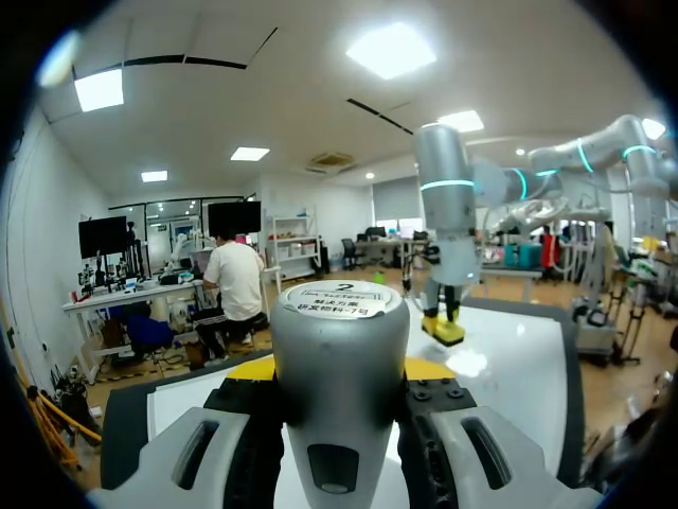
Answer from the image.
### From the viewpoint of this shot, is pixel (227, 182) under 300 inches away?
yes

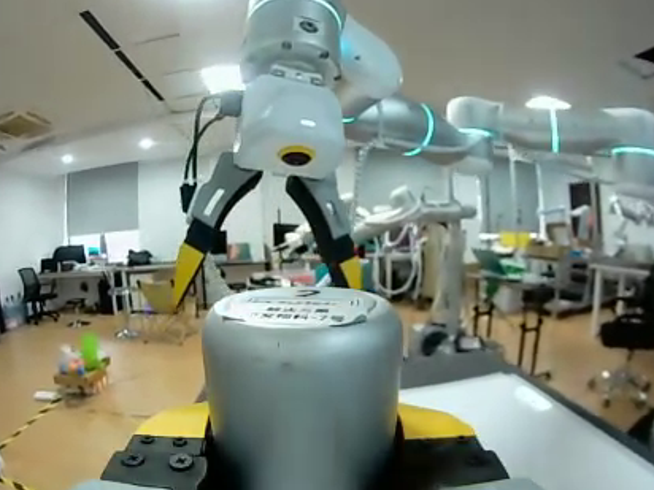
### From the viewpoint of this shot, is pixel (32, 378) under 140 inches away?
yes

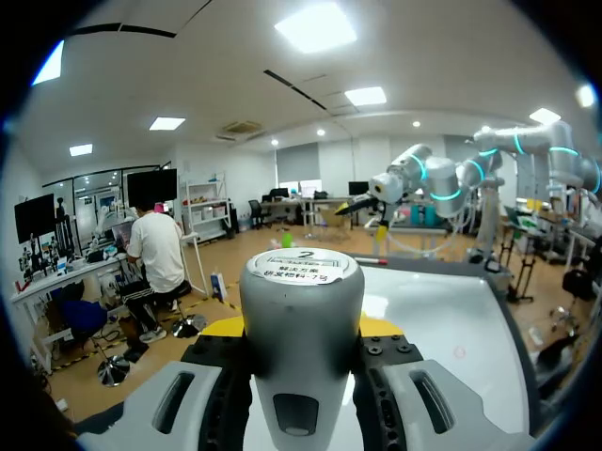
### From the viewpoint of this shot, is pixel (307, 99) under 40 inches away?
no

